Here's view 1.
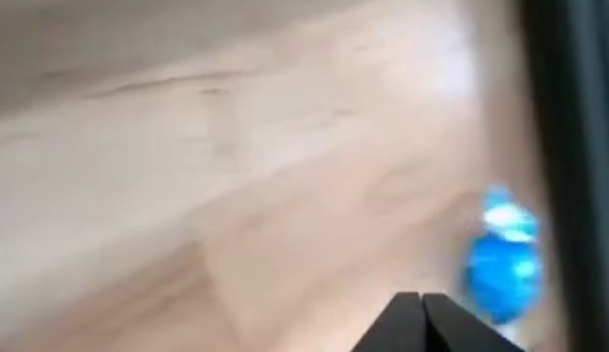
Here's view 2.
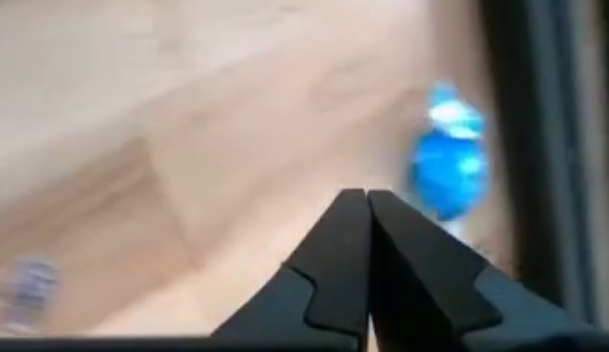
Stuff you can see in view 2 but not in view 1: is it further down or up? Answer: Down.
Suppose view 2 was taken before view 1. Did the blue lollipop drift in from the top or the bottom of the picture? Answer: The top.
